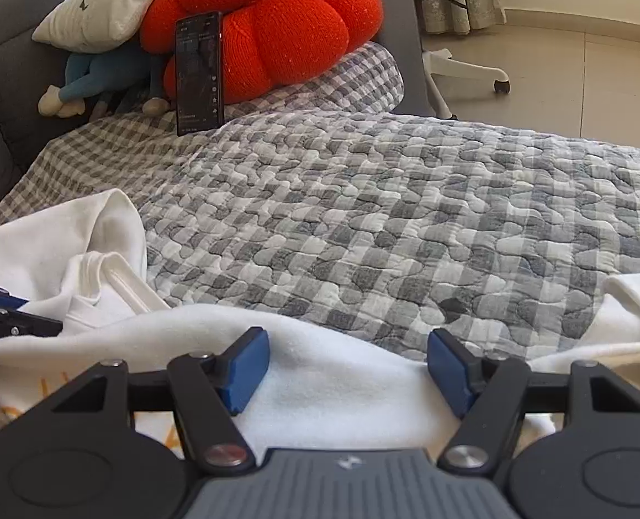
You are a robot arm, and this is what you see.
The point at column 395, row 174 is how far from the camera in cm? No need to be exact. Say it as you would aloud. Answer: Thirty-one centimetres.
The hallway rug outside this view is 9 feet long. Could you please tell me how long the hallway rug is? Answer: 9 feet
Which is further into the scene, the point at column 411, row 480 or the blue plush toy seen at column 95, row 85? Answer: The blue plush toy seen at column 95, row 85.
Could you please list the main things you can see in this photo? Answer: Phone, plush items, quilted cover, white cloth, gripper
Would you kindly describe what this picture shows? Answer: A black gripper with blue pads is in front of a white cloth on a grey and white checked quilted cover, with a phone and soft plush items towards the back.
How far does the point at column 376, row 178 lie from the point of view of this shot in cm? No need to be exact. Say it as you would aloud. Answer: Thirty-one centimetres.
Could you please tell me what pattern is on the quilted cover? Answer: Grey and white checks
